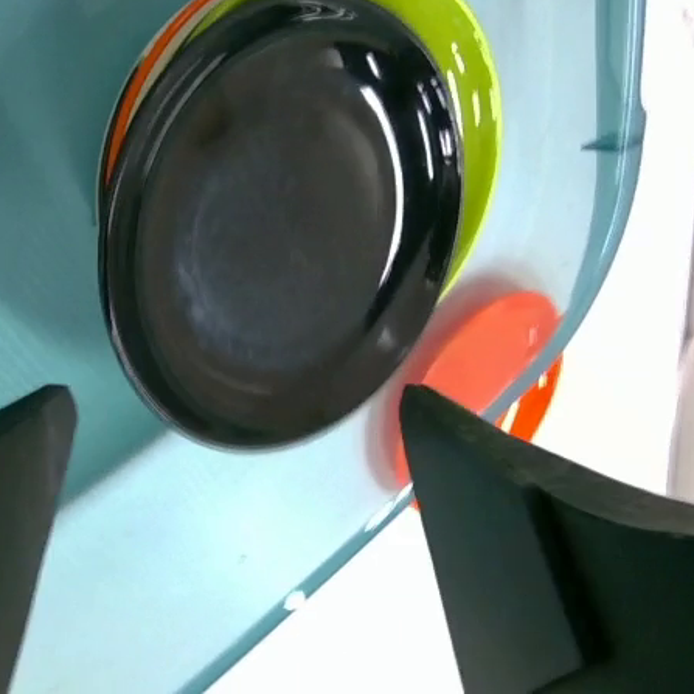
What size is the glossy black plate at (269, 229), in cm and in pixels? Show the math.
Actual span ≈ 14.5 cm
Edge pixels: (176, 428), (385, 10)
Span in pixels = √((385 − 176)² + (428 − 10)²) = 467 px
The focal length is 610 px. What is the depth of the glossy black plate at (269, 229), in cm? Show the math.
Distance = focal length × actual span / span in pixels = 610 × 14.5 / 467 = 18.9 cm
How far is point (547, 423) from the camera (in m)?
0.465
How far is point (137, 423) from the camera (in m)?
0.255
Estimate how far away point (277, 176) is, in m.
0.192
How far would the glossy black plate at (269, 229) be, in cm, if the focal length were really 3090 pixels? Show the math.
Distance = focal length × actual span / span in pixels = 3090 × 14.5 / 467 = 95.9 cm
